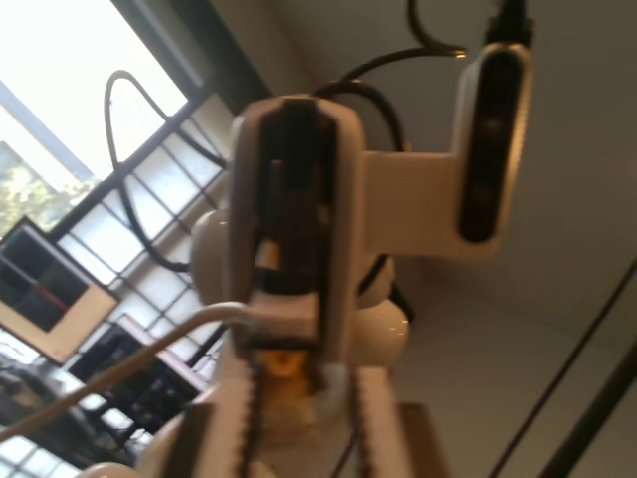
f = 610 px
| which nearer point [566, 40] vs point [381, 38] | point [566, 40] |
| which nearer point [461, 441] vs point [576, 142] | point [576, 142] |
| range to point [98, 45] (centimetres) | 280 |
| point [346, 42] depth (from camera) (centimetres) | 262 |
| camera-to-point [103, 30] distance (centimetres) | 279 |
